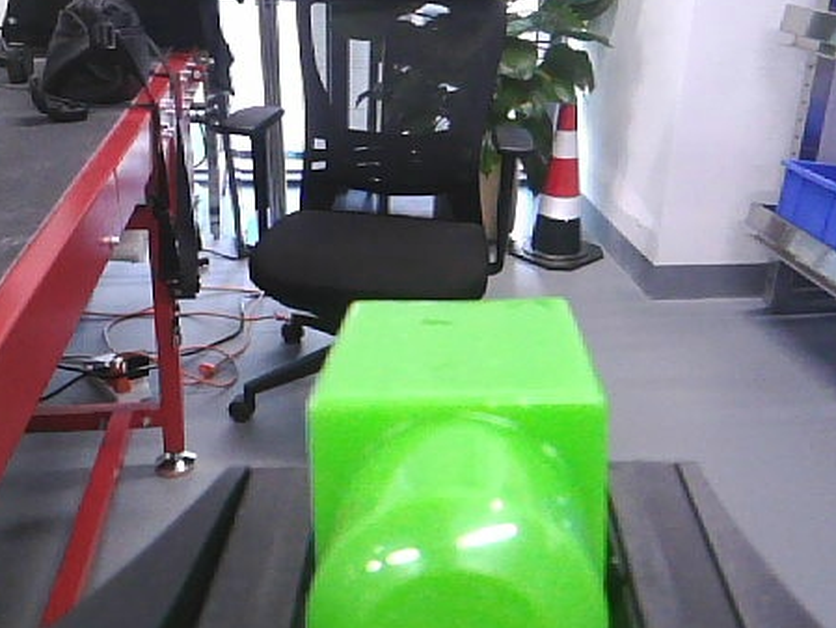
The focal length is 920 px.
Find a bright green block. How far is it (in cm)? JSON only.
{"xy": [451, 395], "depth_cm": 9.1}
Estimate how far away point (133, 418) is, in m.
2.153
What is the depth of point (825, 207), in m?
2.598
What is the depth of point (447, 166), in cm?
228.9
